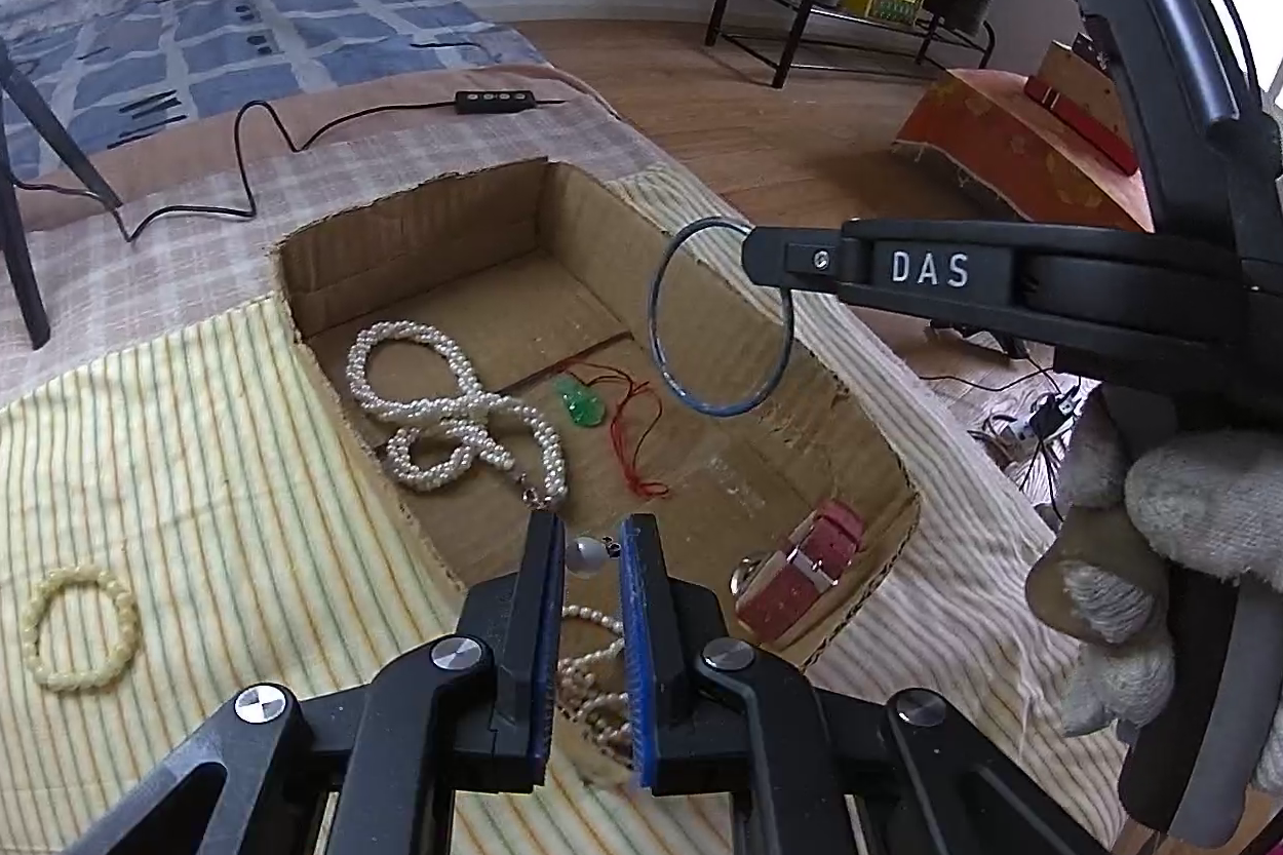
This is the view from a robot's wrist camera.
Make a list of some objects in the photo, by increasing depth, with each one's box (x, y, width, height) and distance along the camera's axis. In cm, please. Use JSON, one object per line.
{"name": "red leather strap", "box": [737, 501, 126, 143], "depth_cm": 20.1}
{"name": "green jade pendant", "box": [553, 374, 54, 54], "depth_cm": 29.9}
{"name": "cardboard box", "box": [276, 161, 644, 503], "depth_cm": 35.6}
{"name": "cardboard box", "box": [1036, 42, 94, 110], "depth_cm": 121.1}

